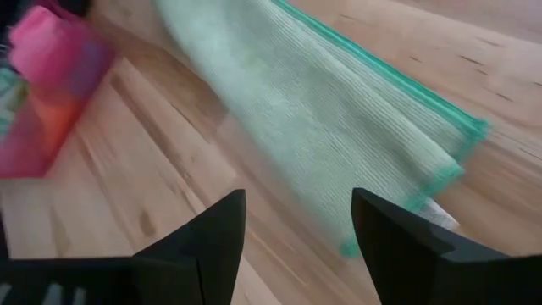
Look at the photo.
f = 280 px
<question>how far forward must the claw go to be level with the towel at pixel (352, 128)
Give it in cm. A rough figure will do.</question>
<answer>8</answer>
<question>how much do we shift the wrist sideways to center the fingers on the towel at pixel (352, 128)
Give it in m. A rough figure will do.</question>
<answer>0.04 to the right</answer>
